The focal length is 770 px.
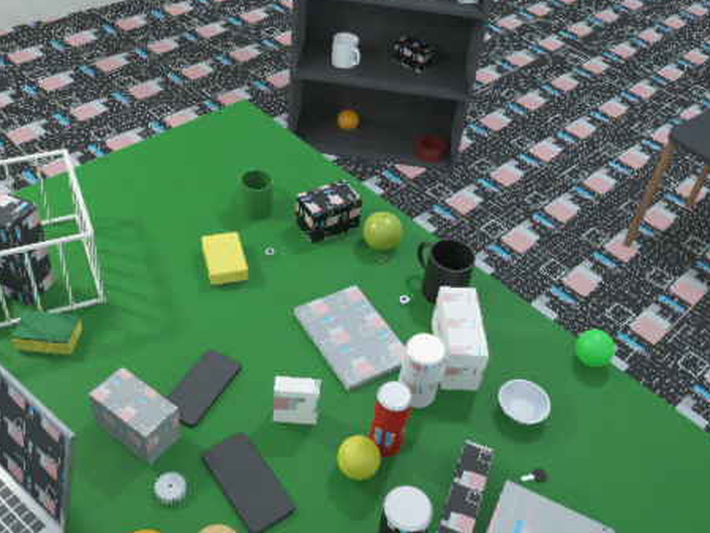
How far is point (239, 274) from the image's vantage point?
1.465 meters

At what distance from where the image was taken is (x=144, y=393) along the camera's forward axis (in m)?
1.197

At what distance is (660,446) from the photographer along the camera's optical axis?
131.3 centimetres

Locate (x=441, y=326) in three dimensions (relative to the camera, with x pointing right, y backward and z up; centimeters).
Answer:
(15.2, -136.4, -10.5)

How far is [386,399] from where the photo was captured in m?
1.163

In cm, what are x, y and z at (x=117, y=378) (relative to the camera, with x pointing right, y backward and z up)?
(-36.9, -121.0, -17.4)

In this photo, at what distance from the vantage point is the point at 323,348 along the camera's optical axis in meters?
1.373

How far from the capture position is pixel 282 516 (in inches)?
45.36

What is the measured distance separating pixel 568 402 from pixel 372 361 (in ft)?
1.139

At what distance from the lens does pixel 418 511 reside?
1054mm

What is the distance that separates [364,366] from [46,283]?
60.2 centimetres

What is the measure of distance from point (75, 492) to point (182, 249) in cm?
53.3

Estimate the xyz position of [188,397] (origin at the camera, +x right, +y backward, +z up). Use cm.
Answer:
(-27.3, -128.1, -21.5)

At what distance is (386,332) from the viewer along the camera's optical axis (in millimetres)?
1413

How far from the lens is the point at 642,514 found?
122.1 cm
